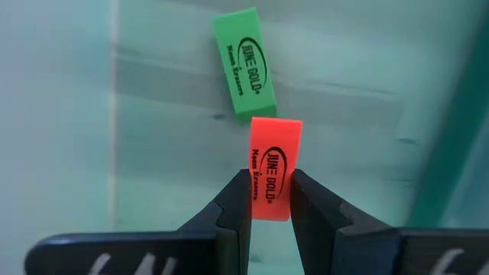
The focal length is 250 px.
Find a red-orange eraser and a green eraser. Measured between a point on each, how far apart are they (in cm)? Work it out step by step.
Red-orange eraser: at (276, 165), depth ~ 9.7 cm
Green eraser: at (244, 63), depth ~ 11.1 cm
Difference in the image plane ~ 4.6 cm
Depth difference = 11.1 - 9.7 = 1.4 cm
Total distance = sqrt(difference in the image plane**2 + depth difference**2) = sqrt(4.6**2 + 1.4**2) = 4.8 cm
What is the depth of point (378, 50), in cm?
11.9
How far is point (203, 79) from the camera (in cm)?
11.9
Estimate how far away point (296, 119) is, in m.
0.13
